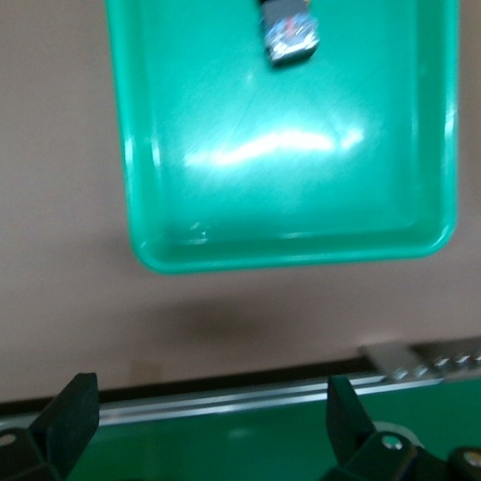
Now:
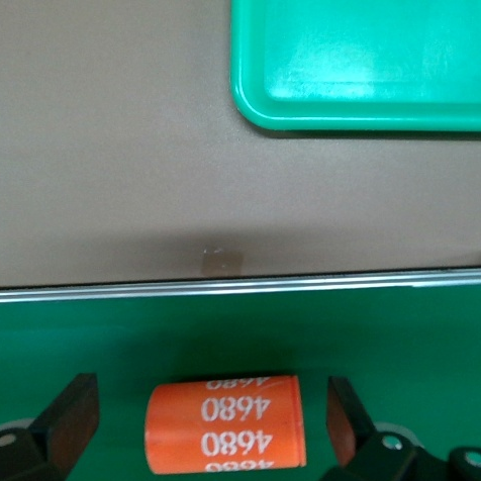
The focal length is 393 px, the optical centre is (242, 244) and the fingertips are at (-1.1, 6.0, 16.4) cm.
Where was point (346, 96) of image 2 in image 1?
[226, 239]
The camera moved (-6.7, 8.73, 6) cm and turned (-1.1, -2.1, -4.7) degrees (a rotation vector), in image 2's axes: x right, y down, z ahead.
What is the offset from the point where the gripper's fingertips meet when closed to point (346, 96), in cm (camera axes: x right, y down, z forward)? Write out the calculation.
Match in image 1: (226, 239)
Lens distortion: small
With the camera's turn undone = (226, 239) rotated by (1.1, 2.1, 4.7) degrees = (241, 231)
Disparity in y = 231 − 96 = 135 px
Pixels from centre = 231 − 244 = -13 px
Depth = (focal length × move down − pixels from centre × move ahead) / disparity = (393 × 8.73 − (-13) × 6) / 135 = (3430.89 − (-78)) / 135 = 3508.89 / 135 = 26.0 cm
Right of the camera = (x − centre x) × depth / focal length = (346 − 242) × 26.0 / 393 = 6.9 cm
Down from the camera = (y − centre y) × depth / focal length = (96 − 244) × 26.0 / 393 = -9.8 cm
Offset = (right, down, depth) − fingertips = (6.9, -9.8, 26.0) − (-1.1, 6.0, 16.4) = (8.0, -15.8, 9.6) cm
Is that point where the fingertips would close? no
